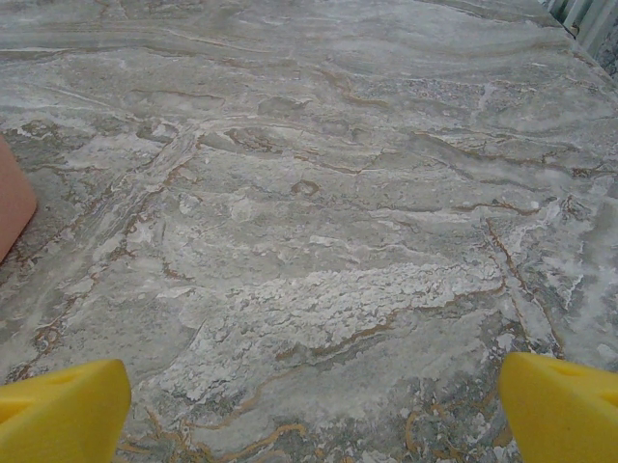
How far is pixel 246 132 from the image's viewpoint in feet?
0.773

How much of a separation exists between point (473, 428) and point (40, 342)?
17.2 cm

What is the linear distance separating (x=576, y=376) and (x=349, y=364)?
3.37 inches

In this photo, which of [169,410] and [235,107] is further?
[235,107]

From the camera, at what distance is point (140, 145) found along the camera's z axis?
0.748 ft

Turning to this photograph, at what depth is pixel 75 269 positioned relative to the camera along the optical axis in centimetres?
17.4

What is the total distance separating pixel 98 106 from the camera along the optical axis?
252 millimetres

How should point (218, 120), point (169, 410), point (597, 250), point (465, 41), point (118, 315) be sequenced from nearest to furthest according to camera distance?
point (169, 410), point (118, 315), point (597, 250), point (218, 120), point (465, 41)

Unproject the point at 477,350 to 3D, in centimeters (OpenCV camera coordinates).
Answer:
(6.8, 4.8, 15.3)

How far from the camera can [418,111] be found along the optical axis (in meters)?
0.252

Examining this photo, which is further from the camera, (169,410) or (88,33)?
(88,33)

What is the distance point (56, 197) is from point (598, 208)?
11.47 inches

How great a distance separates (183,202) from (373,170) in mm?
106

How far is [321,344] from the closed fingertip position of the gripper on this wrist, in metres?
0.061

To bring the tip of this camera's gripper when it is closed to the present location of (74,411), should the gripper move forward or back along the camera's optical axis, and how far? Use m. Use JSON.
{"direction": "back", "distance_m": 0.019}

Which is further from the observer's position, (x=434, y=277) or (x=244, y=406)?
(x=434, y=277)

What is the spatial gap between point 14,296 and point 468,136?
25.7 centimetres

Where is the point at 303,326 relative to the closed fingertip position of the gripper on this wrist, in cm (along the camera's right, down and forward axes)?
(-0.4, 0.4, 6.5)

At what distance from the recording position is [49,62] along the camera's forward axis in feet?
0.935

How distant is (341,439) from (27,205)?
0.599 ft

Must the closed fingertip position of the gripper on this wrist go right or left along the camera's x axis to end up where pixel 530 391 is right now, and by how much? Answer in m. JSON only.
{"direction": "right", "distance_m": 0.048}

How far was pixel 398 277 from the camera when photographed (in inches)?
6.83

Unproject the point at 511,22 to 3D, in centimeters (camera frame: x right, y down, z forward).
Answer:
(18.2, -19.0, 33.8)

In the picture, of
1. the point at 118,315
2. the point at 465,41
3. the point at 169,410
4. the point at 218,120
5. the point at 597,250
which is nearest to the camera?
the point at 169,410

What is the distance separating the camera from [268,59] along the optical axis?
0.957 ft

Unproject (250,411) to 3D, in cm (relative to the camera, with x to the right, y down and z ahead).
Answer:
(-2.2, 6.6, 13.8)

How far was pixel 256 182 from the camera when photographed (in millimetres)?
209
